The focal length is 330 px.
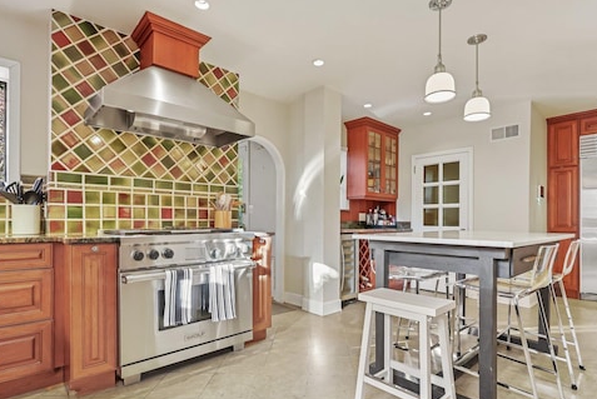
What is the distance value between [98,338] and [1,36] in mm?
2230

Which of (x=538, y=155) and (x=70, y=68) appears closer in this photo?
(x=70, y=68)

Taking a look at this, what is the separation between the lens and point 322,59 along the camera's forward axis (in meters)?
3.15

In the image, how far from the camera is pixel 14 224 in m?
2.27

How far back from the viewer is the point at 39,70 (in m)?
2.59

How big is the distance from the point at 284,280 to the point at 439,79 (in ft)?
9.21

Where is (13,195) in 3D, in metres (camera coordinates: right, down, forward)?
(-1.92, -0.02, 2.30)

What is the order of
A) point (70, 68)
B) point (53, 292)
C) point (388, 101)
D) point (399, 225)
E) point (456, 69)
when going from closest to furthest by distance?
point (53, 292), point (70, 68), point (456, 69), point (388, 101), point (399, 225)

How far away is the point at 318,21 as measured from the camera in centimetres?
258

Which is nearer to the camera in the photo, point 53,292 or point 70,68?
point 53,292

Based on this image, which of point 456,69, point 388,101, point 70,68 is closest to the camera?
point 70,68

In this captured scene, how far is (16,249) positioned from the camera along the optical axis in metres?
1.88

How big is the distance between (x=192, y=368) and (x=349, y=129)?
12.2ft

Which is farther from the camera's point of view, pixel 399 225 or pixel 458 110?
pixel 399 225

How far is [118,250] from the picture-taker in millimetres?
2031

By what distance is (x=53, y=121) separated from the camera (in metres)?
2.42

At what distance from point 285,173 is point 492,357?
2959 mm

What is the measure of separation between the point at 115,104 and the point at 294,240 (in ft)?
7.79

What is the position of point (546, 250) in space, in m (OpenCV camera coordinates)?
(1.41, 0.30, 1.84)

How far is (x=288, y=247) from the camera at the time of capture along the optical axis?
4.07m

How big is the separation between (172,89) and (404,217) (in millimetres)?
4036

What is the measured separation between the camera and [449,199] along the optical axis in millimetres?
4810

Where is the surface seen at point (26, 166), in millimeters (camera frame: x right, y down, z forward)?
(-1963, -225, 2485)
